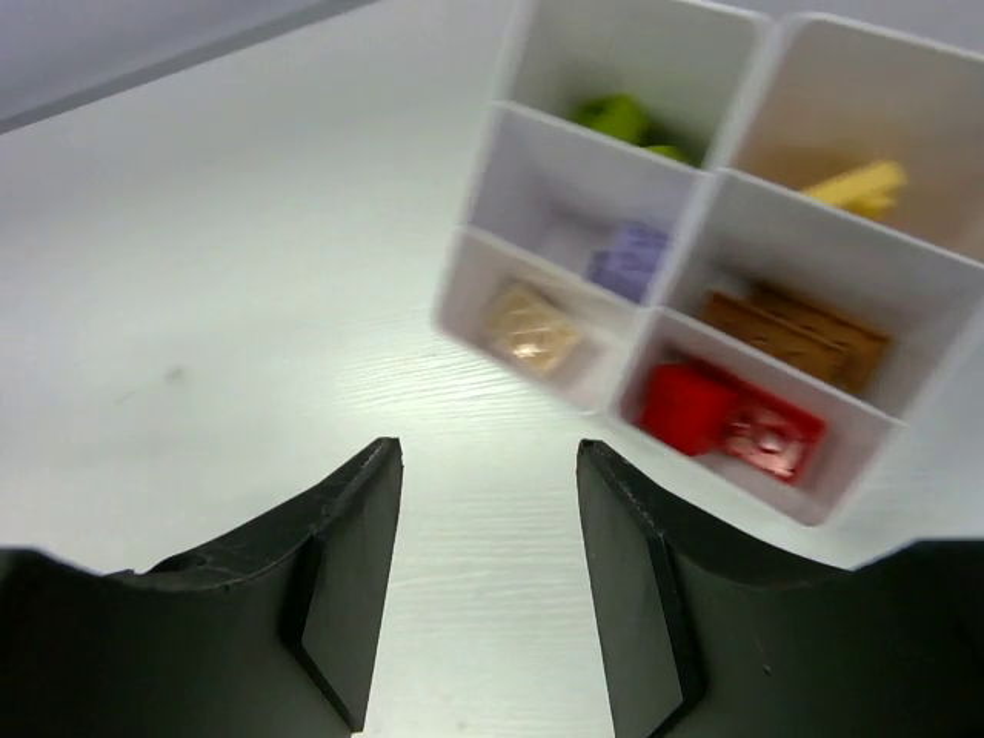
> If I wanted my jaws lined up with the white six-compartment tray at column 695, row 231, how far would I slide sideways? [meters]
0.077 meters right.
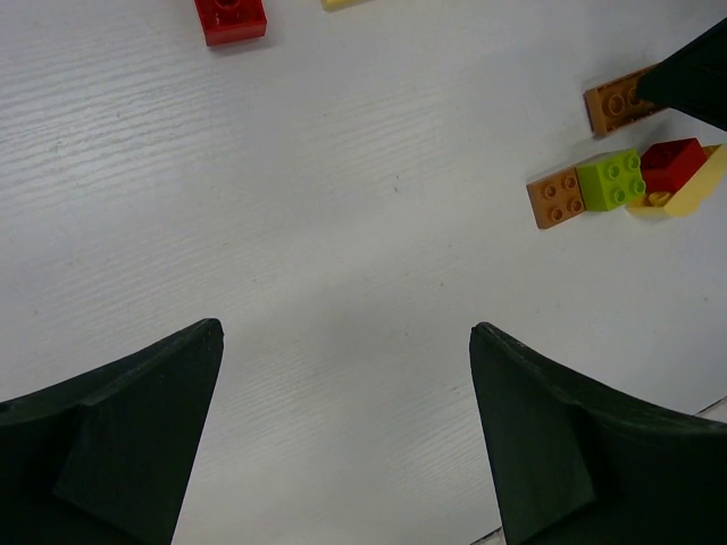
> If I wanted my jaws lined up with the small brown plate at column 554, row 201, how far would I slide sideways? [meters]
0.134 meters right.
